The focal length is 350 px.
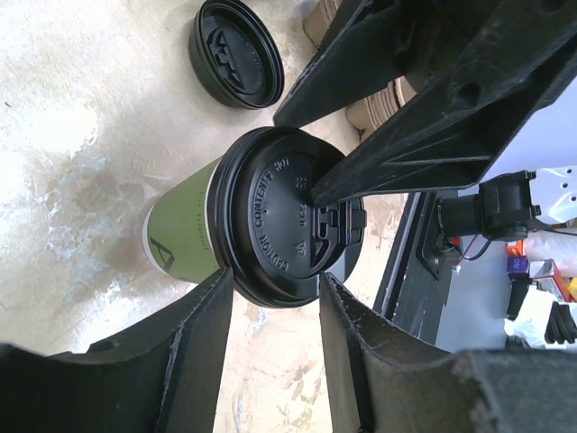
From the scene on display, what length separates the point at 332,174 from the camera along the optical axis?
0.513 ft

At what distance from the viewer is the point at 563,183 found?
426 millimetres

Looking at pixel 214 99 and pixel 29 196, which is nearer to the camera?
pixel 29 196

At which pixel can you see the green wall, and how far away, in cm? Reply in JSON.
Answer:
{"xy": [180, 230], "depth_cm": 17.3}

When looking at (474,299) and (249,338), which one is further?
(474,299)

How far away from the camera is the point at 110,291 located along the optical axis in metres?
0.21

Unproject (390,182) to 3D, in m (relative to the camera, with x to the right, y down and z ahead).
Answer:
(0.046, -0.018, 0.168)

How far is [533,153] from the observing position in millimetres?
726

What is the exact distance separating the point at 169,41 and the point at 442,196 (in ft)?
1.53

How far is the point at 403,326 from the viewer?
0.45 metres

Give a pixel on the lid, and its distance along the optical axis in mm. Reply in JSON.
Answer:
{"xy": [270, 221], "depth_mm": 151}

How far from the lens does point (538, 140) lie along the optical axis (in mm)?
703

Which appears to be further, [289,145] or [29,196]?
[29,196]

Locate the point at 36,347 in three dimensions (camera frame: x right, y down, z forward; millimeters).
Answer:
(-136, 68, 184)

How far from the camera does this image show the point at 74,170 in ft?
0.68

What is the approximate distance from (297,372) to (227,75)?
0.26 m

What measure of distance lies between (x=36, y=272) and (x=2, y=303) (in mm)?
20

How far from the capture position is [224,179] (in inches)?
5.73

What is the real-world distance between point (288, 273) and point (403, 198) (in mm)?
392
